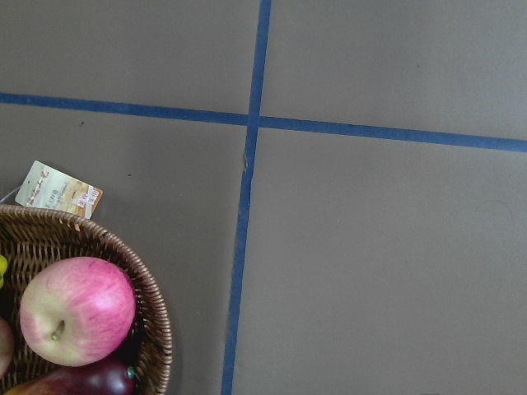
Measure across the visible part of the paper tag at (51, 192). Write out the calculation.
Actual size: about 7.3 cm
Edges: (24, 180), (93, 212)
Size in pixels = sqrt((93 - 24)^2 + (212 - 180)^2) = 76 px
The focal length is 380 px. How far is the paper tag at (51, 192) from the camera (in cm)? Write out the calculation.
Depth = focal length * actual size / size in pixels = 380 * 7.3 / 76 = 36.5 cm
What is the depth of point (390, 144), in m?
0.338
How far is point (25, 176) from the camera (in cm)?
36.0
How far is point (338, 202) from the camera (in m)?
0.343
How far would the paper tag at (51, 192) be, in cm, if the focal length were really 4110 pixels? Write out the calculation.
Depth = focal length * actual size / size in pixels = 4110 * 7.3 / 76 = 394.8 cm
